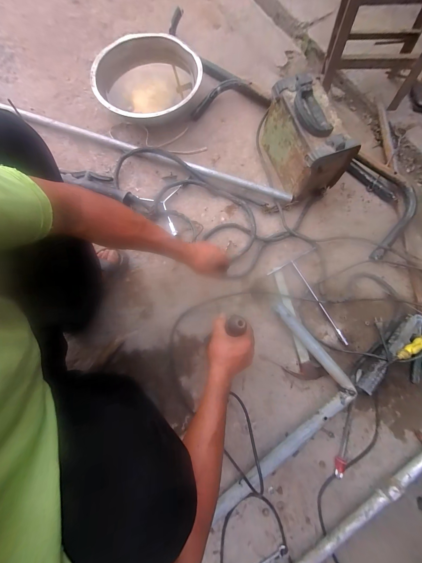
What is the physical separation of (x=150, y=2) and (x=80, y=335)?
147.0 centimetres

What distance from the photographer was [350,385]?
568 mm

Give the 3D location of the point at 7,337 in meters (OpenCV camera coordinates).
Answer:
(-0.240, 0.066, 0.242)

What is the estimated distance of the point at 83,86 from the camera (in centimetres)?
86.7

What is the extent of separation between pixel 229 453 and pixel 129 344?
400 mm

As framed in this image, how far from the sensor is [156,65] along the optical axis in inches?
33.74

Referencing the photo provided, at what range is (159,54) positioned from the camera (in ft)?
2.755

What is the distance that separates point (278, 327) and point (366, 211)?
1.666 ft

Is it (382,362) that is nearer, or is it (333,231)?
(382,362)

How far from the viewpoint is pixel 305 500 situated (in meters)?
0.568

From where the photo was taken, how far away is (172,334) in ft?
2.137

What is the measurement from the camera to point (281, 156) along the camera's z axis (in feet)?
2.435

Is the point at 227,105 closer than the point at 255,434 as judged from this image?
No

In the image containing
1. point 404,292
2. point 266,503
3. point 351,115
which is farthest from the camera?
point 351,115

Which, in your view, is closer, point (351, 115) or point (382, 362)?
point (382, 362)

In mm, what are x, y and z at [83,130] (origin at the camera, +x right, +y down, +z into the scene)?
(-475, -554, 785)

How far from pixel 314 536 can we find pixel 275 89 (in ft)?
3.908

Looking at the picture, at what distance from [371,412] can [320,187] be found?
0.681m

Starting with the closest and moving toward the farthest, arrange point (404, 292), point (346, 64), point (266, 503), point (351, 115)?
point (266, 503) → point (404, 292) → point (346, 64) → point (351, 115)

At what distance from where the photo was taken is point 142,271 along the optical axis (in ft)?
2.254

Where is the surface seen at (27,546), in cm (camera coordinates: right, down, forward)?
(-15.0, 21.5, 16.5)

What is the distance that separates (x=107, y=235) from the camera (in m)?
0.377

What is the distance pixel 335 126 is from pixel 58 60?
1.153 m
